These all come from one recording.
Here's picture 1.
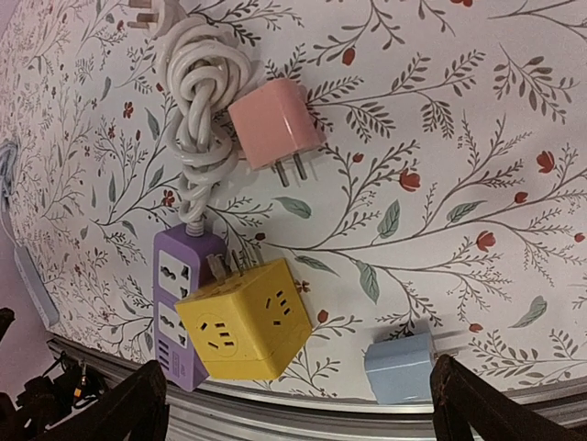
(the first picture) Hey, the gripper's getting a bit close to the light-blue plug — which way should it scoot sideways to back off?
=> Left.
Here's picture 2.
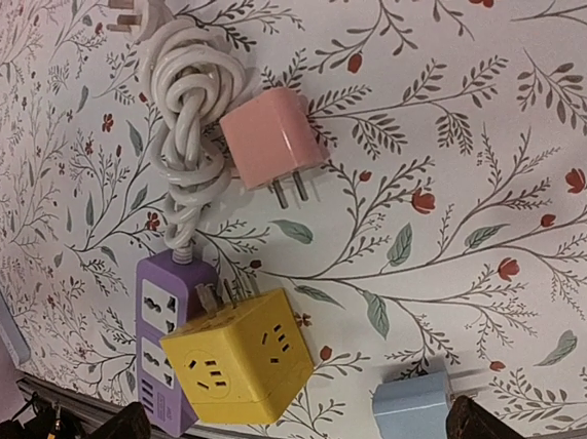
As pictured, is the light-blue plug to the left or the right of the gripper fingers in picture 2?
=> Right.
